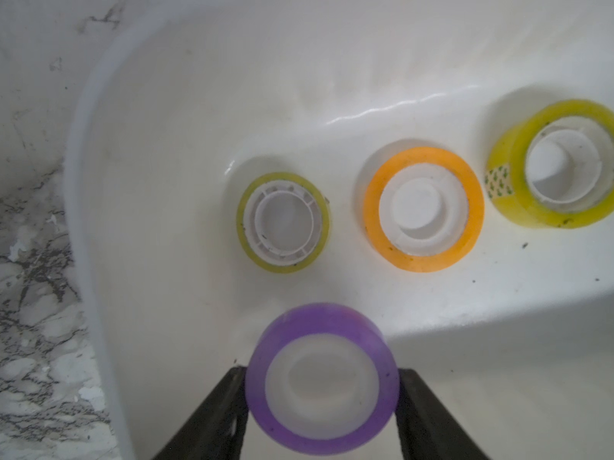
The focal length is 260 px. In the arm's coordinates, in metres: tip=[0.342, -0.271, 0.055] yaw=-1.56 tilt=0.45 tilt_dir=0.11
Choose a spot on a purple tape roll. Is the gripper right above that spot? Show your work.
Purple tape roll: at (310, 318)
Where the gripper would land: (323, 335)
Offset right in the image ≈ -0.003 m
Offset up in the image ≈ 0.027 m
Image right, in the arm's axes = (cos(yaw), sin(yaw)) = (cos(-1.56), sin(-1.56)) = (0.011, -1.000)
Image up, in the arm's axes = (-sin(yaw), cos(yaw)) = (1.000, 0.011)
Move = offset right × image right + offset up × image up = -0.003 × (0.011, -1.000) + 0.027 × (1.000, 0.011) = (0.027, 0.003) m
Goal = tip + move = (0.342, -0.271) + (0.027, 0.003) = (0.369, -0.268) m
Distance to move = √(0.027² + 0.003²) = 0.027 m
Lined up (within 0.02 m)? 0.027 ≥ 0.02, so no
